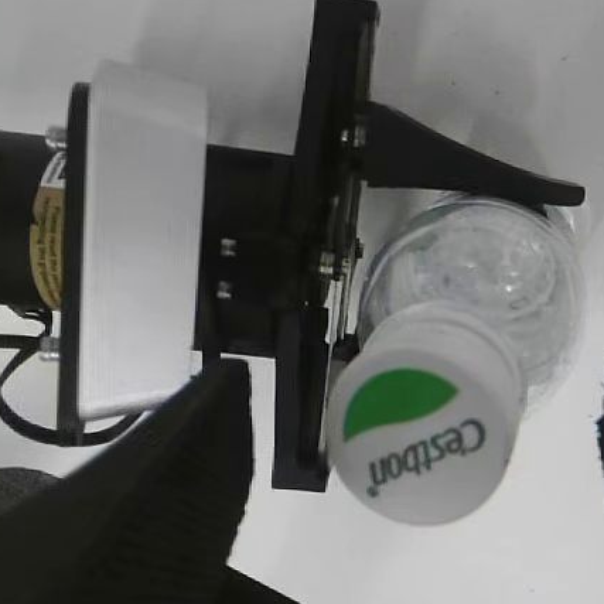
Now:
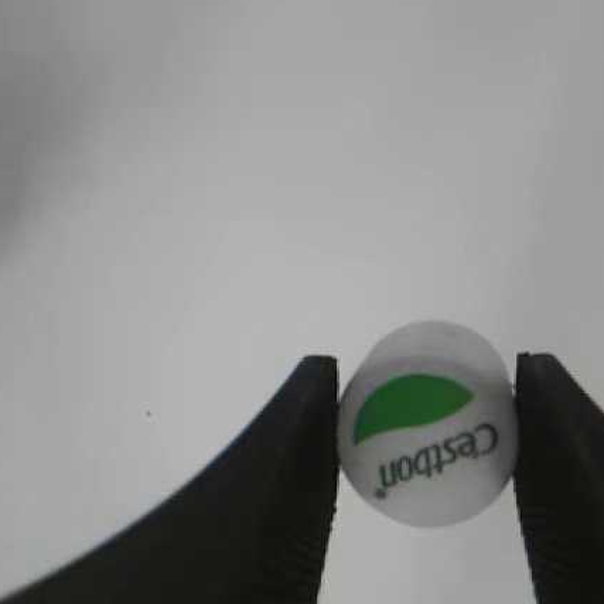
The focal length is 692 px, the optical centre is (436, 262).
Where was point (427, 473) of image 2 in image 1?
moved
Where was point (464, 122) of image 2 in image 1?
out of view
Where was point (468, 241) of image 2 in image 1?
out of view
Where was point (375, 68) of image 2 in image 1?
out of view
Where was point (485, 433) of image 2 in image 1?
moved
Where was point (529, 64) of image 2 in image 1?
out of view
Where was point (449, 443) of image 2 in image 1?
moved
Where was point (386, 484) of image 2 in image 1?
moved
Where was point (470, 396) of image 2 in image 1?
moved
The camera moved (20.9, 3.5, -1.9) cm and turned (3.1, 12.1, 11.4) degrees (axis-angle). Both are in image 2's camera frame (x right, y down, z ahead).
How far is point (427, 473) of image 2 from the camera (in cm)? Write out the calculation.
Same point in image 1: it moved, so can't triangulate
Depth by eye ≈ 10.3 cm
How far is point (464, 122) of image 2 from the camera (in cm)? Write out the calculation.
Same point in image 1: out of view, so can't triangulate
Depth by eye ≈ 30.3 cm
